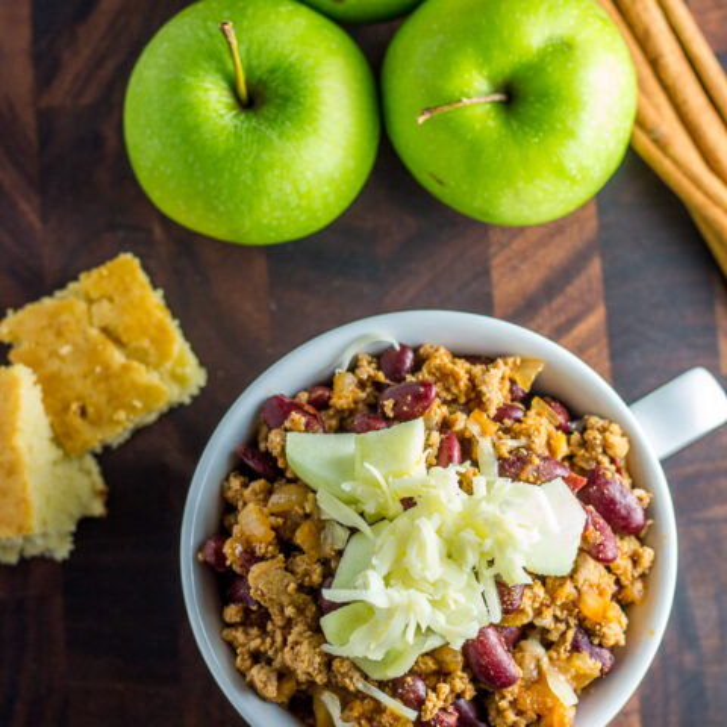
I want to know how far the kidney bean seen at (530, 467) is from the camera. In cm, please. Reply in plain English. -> Somewhere near 34.2 centimetres.
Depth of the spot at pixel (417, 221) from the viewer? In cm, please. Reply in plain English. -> 43.0 centimetres, roughly.
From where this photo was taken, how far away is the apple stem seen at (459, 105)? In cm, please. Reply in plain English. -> Approximately 37.4 centimetres.
